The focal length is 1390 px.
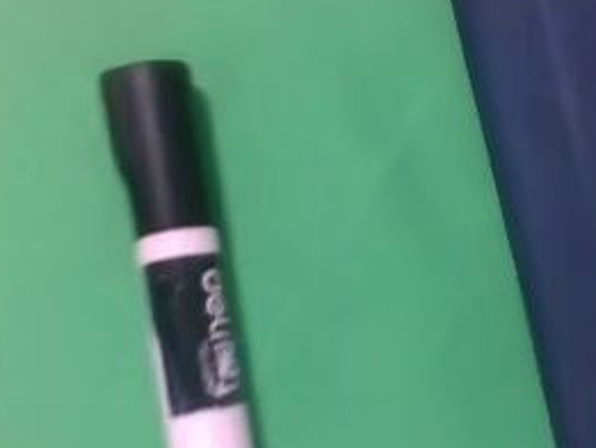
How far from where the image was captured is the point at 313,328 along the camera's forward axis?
262 millimetres

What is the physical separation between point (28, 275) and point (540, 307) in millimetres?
96

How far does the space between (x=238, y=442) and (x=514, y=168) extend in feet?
0.23

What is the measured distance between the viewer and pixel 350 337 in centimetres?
26.2

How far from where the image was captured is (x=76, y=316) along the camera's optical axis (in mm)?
264

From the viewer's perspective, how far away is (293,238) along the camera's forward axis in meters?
0.27

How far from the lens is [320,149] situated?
268 mm

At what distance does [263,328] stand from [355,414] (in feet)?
0.08

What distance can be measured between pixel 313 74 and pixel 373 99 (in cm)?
1.2

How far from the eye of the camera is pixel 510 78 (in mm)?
256

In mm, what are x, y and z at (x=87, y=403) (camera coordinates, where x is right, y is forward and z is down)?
(-39, 261, 34)

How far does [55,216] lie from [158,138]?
0.03 metres

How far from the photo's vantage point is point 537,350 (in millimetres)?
253

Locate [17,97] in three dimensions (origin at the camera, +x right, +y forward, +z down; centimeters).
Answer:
(-5.3, 27.0, -2.4)

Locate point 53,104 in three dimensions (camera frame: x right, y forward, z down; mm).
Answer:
(-46, 270, -23)

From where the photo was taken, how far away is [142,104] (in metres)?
0.26

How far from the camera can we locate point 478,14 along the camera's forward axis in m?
0.26
